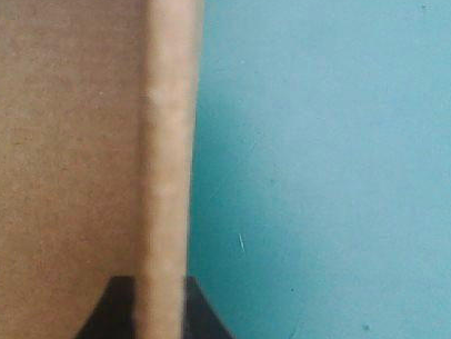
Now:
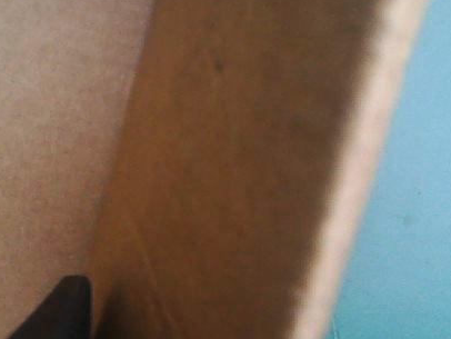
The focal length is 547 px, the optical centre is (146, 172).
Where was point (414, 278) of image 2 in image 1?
[284, 208]
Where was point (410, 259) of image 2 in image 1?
[281, 198]
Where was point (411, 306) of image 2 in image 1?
[284, 224]
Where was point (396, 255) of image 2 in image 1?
[273, 196]
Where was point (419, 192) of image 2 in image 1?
[281, 164]
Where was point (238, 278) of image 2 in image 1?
on the gripper
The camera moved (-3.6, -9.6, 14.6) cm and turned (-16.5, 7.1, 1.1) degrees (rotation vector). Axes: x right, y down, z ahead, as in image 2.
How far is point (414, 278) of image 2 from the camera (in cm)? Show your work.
Same point in image 1: (284, 208)
Lens distortion: small
With the camera's turn undone = (284, 208) rotated by (16.5, -7.1, -1.1) degrees = (215, 47)
Disparity in y = 47 - 278 = -231 px
Pixels from centre = 47 - 172 = -125 px
Depth = (focal length * move down - pixels from centre * move ahead) / disparity = (547 * (-9.6) - (-125) * 14.6) / (-231) = (-5251.2 - (-1825)) / (-231) = -3426.2 / (-231) = 14.8 cm
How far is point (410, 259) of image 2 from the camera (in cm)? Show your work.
Same point in image 1: (281, 198)
Lens distortion: small
With the camera's turn undone = (281, 198) rotated by (16.5, -7.1, -1.1) degrees = (212, 37)
Disparity in y = 37 - 259 = -222 px
Pixels from centre = 37 - 172 = -135 px
Depth = (focal length * move down - pixels from centre * move ahead) / disparity = (547 * (-9.6) - (-135) * 14.6) / (-222) = (-5251.2 - (-1971)) / (-222) = -3280.2 / (-222) = 14.8 cm
